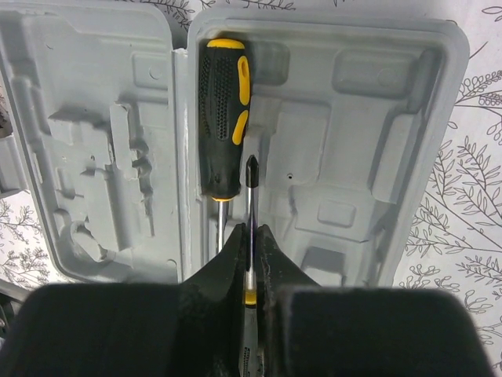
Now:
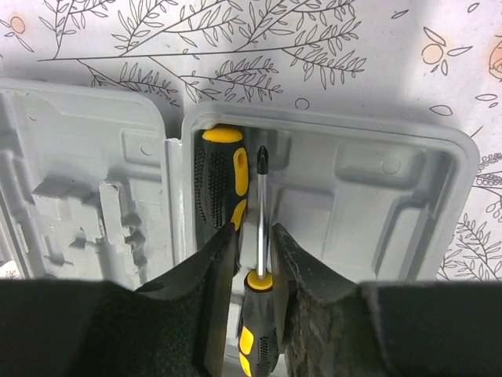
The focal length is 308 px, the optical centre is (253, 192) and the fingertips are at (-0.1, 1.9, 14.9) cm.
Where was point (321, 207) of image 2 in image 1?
[318, 118]
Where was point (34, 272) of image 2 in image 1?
[47, 204]
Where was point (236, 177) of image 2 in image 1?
[240, 84]
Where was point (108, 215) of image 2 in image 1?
[118, 138]
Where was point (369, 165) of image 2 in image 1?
[366, 77]
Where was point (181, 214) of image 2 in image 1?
[185, 130]
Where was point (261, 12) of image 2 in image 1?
out of view
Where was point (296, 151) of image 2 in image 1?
[296, 63]
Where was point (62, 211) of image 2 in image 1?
[74, 136]
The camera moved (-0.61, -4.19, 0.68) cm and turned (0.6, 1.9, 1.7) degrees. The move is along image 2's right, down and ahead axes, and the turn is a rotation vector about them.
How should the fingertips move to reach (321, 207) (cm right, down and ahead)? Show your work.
Same point in image 1: (318, 118)
Lens distortion: small
Without the rotation = (318, 118) rotated by (-0.6, -1.9, -1.7) degrees = (305, 120)
Disparity in y = 120 - 207 = -87 px
Pixels from centre = 120 - 192 = -72 px
Depth = (focal length * move down - pixels from centre * move ahead) / disparity = (308 * (-4.19) - (-72) * 0.68) / (-87) = (-1290.52 - (-48.96)) / (-87) = -1241.56 / (-87) = 14.3 cm
Right of the camera = (x - centre x) * depth / focal length = (321 - 253) * 14.3 / 308 = 3.2 cm
Down from the camera = (y - centre y) * depth / focal length = (207 - 192) * 14.3 / 308 = 0.7 cm
From the fingertips = (right, down, depth) - fingertips = (3.2, 0.7, 14.3) - (-0.1, 1.9, 14.9) = (3.3, -1.2, -0.6) cm
If I closed now, would that point be between the fingertips? maybe
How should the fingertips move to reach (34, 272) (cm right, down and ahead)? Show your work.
Same point in image 1: (47, 204)
Lens distortion: small
Without the rotation = (47, 204) rotated by (-0.6, -1.9, -1.7) degrees = (32, 214)
Disparity in y = 214 - 272 = -58 px
Pixels from centre = 214 - 192 = 22 px
Depth = (focal length * move down - pixels from centre * move ahead) / disparity = (308 * (-4.19) - 22 * 0.68) / (-58) = (-1290.52 - 14.96) / (-58) = -1305.48 / (-58) = 22.5 cm
Right of the camera ~ -16.3 cm
Down from the camera ~ 5.9 cm
From the fingertips = (right, down, depth) - fingertips = (-16.3, 5.9, 22.5) - (-0.1, 1.9, 14.9) = (-16.2, 4.0, 7.6) cm
If I closed now, would that point be between the fingertips? no
